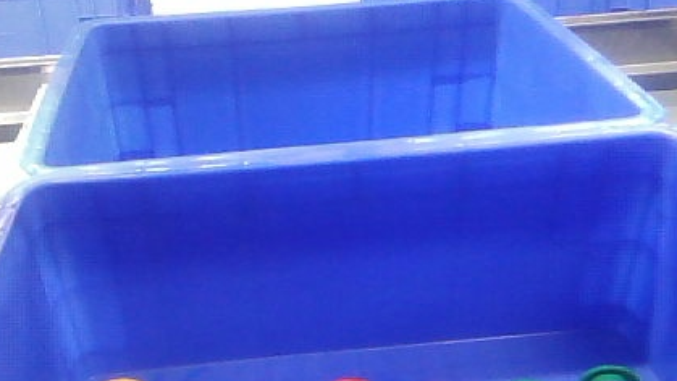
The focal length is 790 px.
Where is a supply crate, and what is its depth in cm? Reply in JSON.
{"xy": [159, 86], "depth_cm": 78.5}
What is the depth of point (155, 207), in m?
0.494
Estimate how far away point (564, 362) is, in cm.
55.6
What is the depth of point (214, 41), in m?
0.767
